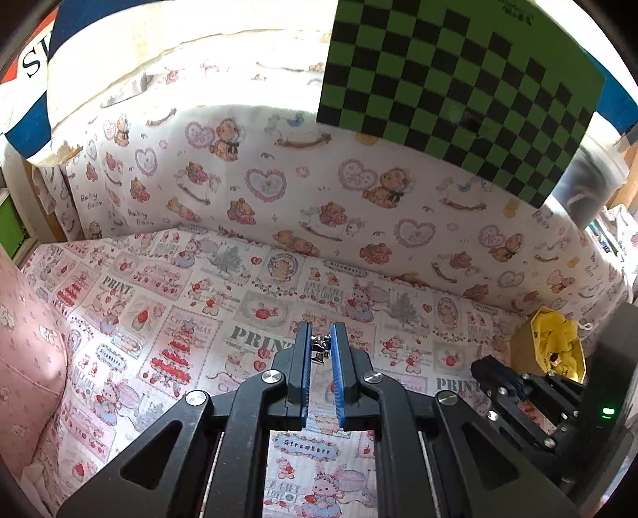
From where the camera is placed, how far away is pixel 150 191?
0.208 m

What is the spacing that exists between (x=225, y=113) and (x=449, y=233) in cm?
20.5

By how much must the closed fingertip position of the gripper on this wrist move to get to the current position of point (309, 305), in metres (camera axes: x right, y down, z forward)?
(-0.007, -0.002, 0.073)

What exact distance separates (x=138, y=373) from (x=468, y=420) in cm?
20.7

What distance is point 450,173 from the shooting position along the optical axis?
148 mm

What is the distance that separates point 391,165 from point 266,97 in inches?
4.09

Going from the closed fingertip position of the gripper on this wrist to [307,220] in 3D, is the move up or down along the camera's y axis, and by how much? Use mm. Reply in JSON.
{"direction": "up", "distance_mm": 74}

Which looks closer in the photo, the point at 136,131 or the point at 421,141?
the point at 421,141

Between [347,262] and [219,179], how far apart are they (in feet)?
0.471

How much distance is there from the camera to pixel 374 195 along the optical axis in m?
0.178

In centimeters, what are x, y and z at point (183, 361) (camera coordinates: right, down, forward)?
(-10.1, 7.2, 15.5)

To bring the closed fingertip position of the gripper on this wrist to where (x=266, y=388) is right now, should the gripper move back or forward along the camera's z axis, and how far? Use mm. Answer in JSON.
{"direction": "back", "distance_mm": 63}

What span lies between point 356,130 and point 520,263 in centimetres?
20.9

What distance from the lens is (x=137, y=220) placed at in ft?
0.792

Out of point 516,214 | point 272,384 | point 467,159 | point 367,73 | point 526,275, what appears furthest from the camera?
point 526,275

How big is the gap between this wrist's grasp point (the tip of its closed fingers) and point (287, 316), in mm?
68

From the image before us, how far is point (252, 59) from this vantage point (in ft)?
0.616

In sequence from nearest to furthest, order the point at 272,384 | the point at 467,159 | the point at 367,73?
the point at 272,384
the point at 367,73
the point at 467,159

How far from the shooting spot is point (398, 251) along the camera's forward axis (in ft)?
0.709

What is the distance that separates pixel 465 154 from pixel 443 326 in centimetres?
16.3

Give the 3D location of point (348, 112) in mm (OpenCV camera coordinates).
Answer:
(17, -86, 116)

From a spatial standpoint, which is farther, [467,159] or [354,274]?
[354,274]

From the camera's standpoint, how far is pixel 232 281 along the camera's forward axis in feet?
0.681

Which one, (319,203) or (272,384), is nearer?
(272,384)

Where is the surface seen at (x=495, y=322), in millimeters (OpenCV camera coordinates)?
(206, 66, 224)

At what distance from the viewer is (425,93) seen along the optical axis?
0.096m

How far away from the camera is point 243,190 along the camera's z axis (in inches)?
7.78
